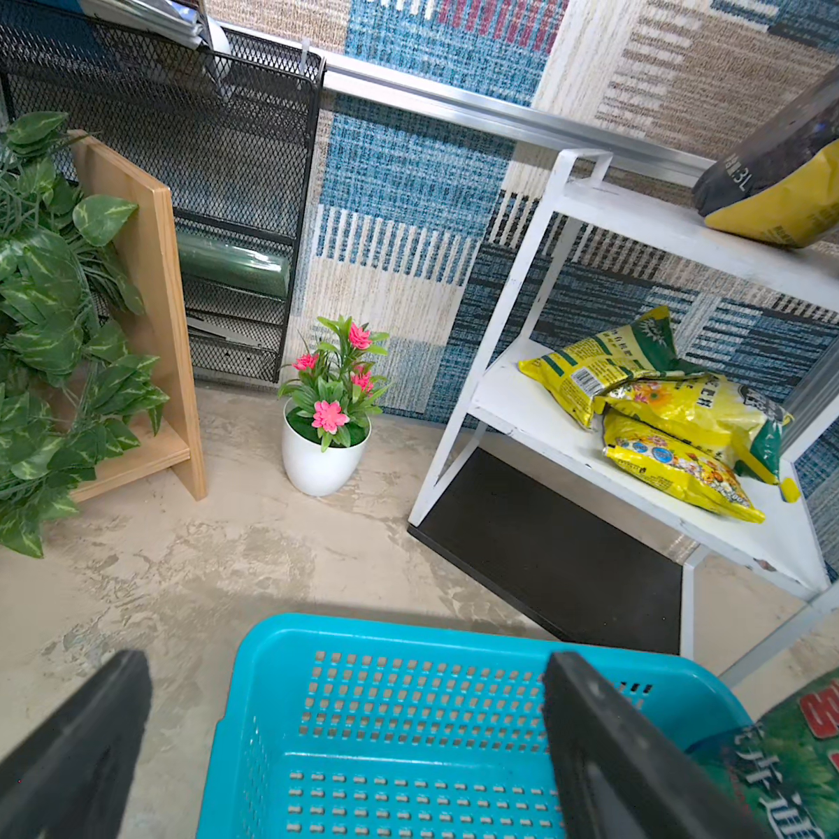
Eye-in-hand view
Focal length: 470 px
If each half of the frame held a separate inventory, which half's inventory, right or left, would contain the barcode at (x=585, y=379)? Right.
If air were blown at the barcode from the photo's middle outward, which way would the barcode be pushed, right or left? Right.
